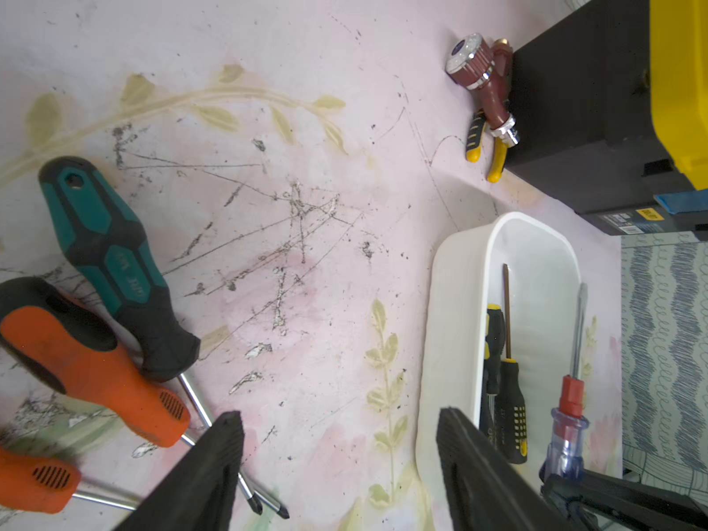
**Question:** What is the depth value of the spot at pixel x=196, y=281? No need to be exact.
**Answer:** approx. 0.18 m

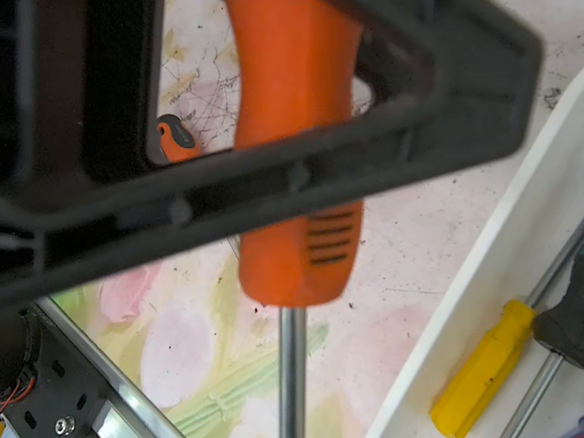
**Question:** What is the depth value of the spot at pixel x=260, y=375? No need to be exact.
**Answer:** approx. 0.28 m

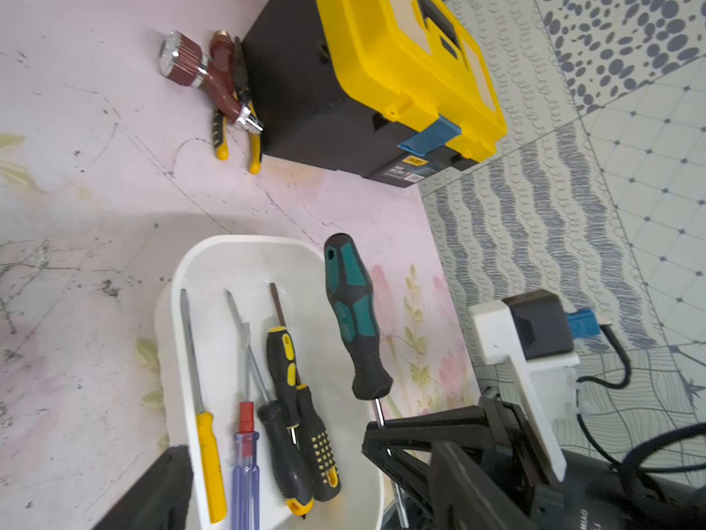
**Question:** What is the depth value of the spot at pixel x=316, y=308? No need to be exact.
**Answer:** approx. 0.34 m

